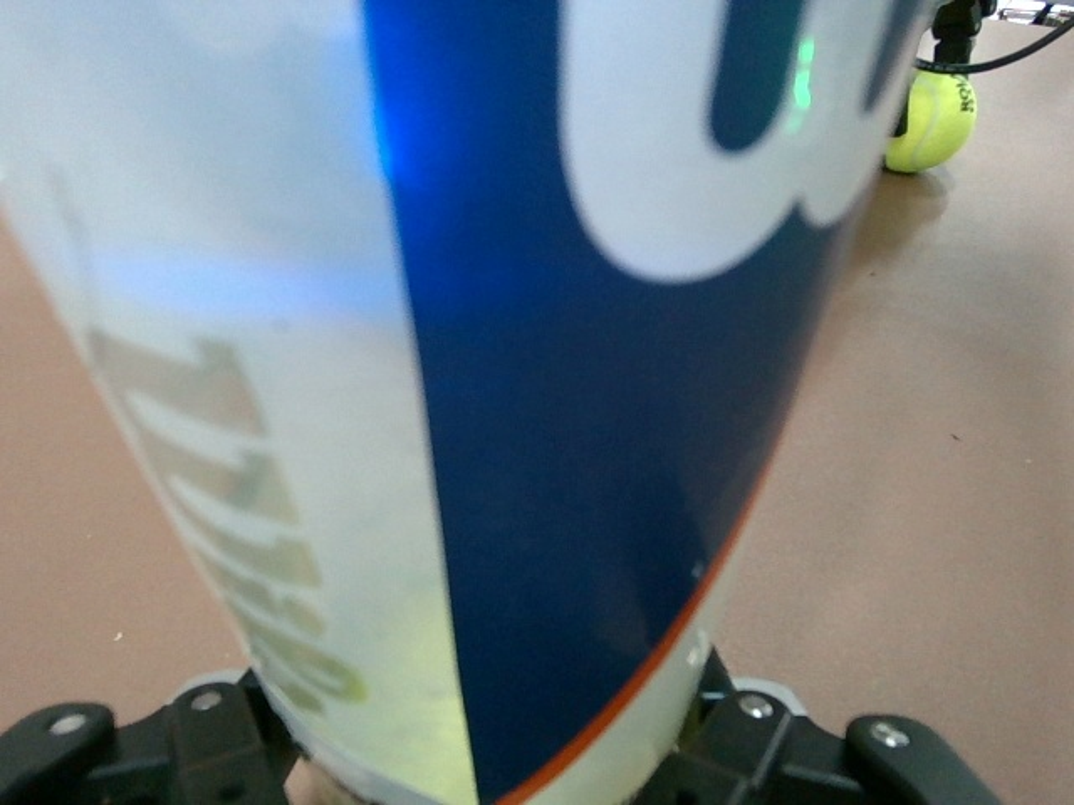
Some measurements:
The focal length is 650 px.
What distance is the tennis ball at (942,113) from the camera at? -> ~42.1 cm
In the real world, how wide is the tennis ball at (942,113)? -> ~4.3 cm
